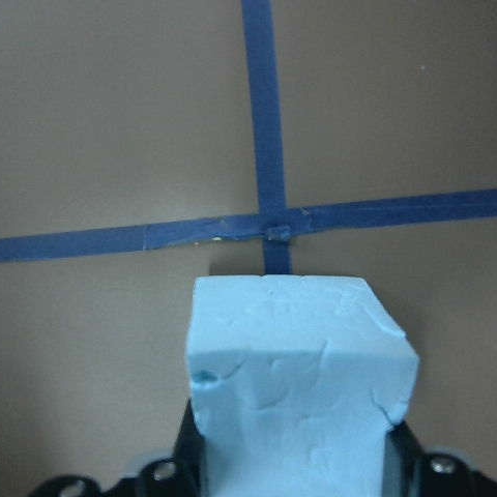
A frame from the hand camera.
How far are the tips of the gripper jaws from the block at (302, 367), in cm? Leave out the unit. 4.1
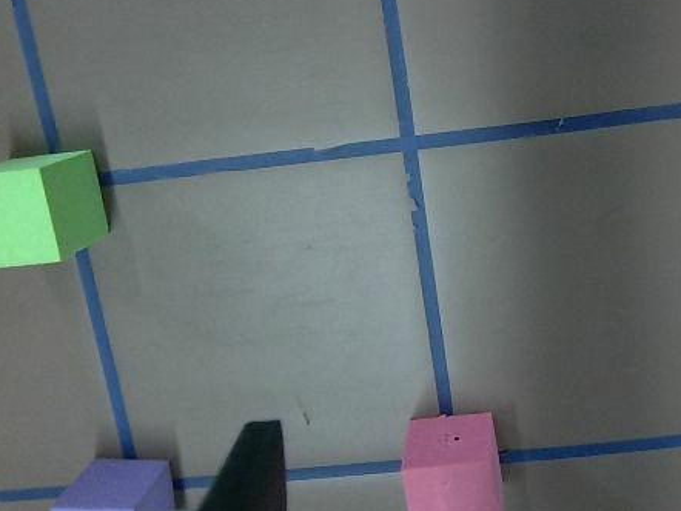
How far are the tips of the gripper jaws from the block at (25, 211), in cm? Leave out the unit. 38.2
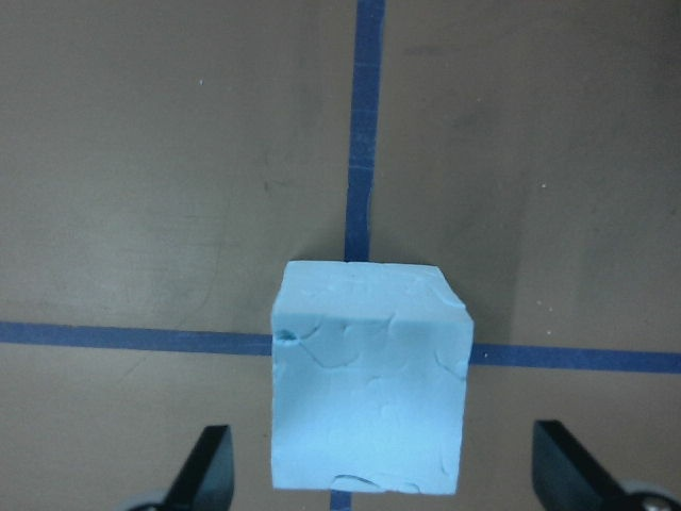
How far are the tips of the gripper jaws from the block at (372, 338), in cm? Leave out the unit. 3.7
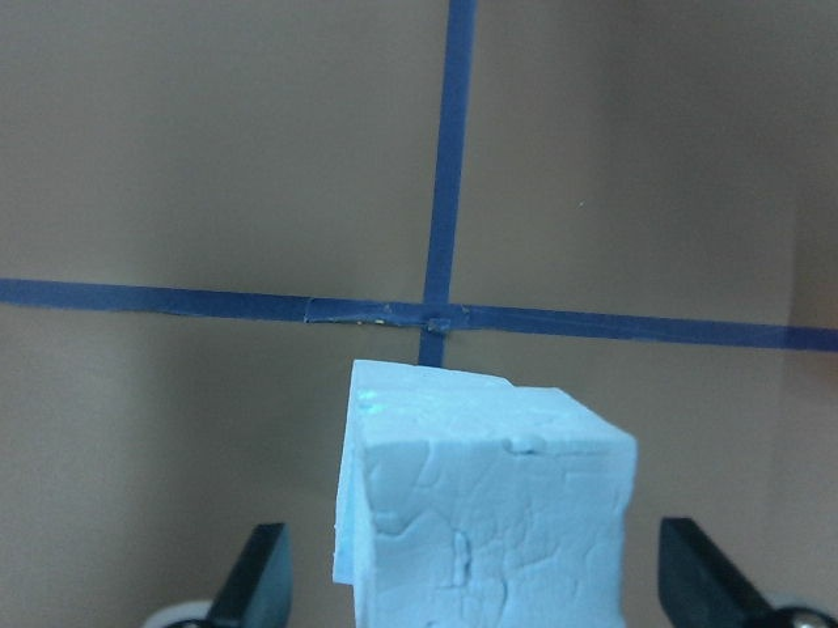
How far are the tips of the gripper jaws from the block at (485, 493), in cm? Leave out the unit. 4.6
